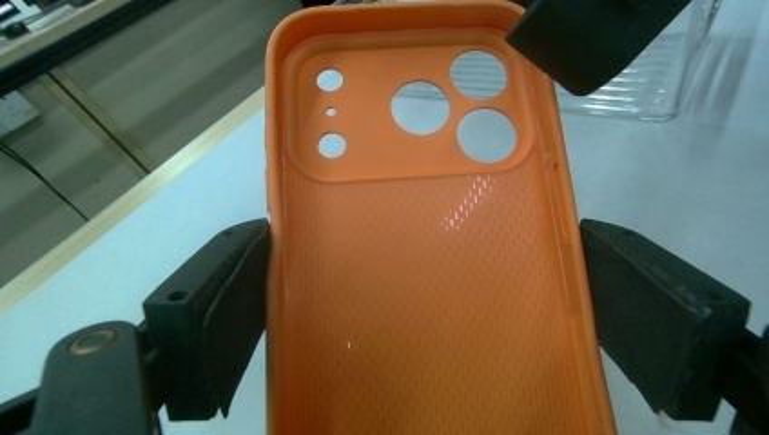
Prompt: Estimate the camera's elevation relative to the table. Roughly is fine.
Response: 17 centimetres

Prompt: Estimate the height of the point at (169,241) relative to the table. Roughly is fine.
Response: 0 centimetres

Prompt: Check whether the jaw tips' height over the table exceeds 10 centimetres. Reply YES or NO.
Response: NO

